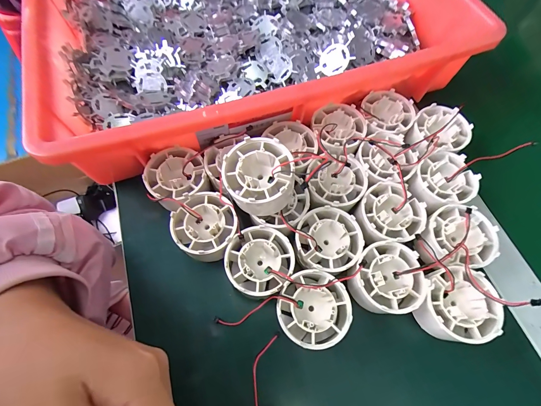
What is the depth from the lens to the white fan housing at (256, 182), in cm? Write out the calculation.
Edge pixels: (258, 137), (258, 216)
Physical size across the line of sight ≈ 6.1 cm
Apparent size = 216 − 137 = 79 px
Focal length ≈ 280 px
Depth = focal length × physical size / apparent size = 280 × 6.1 / 79 = 21.6 cm
